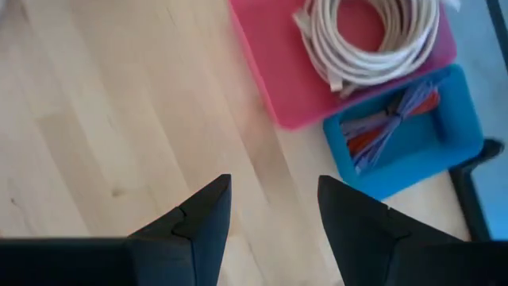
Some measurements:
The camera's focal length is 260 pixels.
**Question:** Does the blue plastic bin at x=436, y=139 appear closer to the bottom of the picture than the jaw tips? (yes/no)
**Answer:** No.

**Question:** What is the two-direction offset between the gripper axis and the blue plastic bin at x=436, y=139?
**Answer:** Right by 27.6 cm, down by 8.1 cm.

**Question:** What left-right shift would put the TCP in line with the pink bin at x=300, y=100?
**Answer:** Right by 5.8 cm.

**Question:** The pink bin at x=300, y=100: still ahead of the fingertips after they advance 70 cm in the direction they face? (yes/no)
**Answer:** No.

